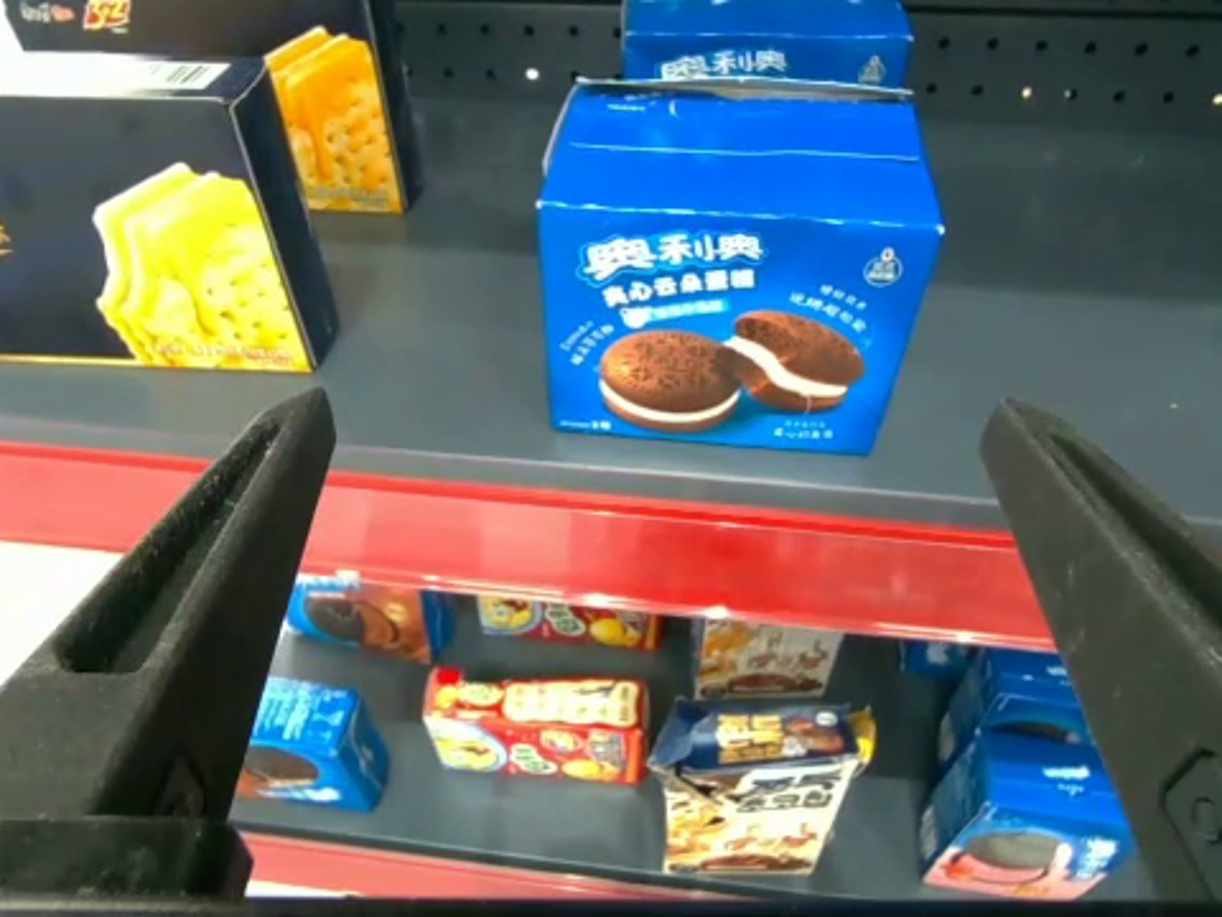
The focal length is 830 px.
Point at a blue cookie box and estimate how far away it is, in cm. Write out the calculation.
Position in the image: (691, 39)
Opposite edges: (625, 43), (910, 43)
Size in pixels = 910 - 625 = 285 px
True size: about 9.2 cm
Depth = focal length * true size / size in pixels = 830 * 9.2 / 285 = 26.8 cm
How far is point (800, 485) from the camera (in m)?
0.25
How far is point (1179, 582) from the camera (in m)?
0.09
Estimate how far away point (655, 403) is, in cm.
25.8
